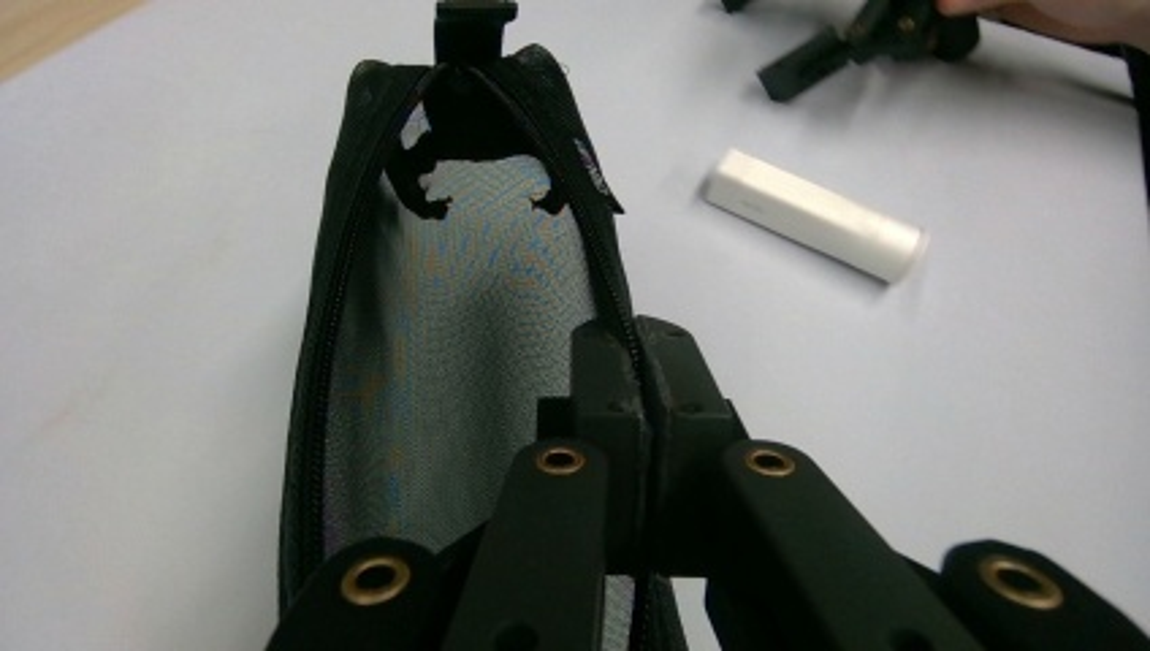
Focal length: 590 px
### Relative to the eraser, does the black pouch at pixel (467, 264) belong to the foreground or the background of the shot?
The foreground

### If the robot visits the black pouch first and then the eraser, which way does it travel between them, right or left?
Right

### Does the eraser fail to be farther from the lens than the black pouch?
No

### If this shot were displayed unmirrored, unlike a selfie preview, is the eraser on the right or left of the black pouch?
Right

